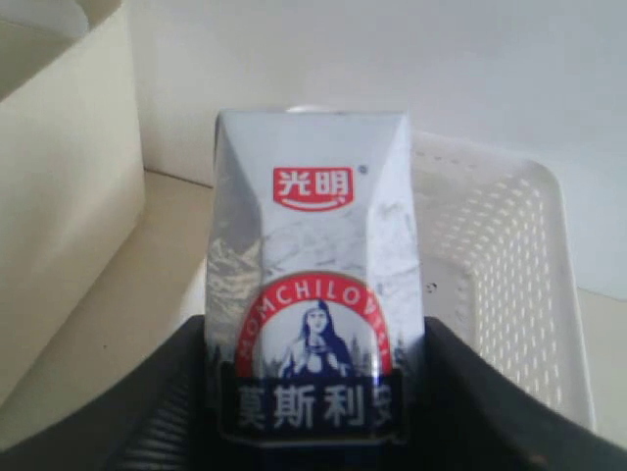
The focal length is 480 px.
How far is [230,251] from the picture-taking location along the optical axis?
9.6 centimetres

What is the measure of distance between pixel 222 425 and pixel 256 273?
0.091ft

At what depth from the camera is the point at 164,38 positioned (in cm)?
26.1

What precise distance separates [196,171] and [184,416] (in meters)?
0.252

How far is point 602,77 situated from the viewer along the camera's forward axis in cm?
21.2

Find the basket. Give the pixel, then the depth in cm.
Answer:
(509, 276), 25.0 cm

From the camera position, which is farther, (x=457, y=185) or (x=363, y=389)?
(x=457, y=185)

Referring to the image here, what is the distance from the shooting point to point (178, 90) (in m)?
0.283

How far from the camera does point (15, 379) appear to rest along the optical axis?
222 mm

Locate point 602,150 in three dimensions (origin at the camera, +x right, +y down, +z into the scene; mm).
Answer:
(141, -32, 237)

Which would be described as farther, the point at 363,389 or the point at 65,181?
the point at 65,181

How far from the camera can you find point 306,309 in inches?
3.53

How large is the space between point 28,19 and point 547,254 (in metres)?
0.302

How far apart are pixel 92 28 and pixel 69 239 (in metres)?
0.095

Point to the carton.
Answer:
(312, 295)

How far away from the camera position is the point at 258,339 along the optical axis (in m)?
0.088

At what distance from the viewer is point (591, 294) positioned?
0.308 m

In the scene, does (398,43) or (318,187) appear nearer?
(318,187)

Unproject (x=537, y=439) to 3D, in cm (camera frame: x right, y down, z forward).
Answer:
(3.2, 3.1, 6.9)
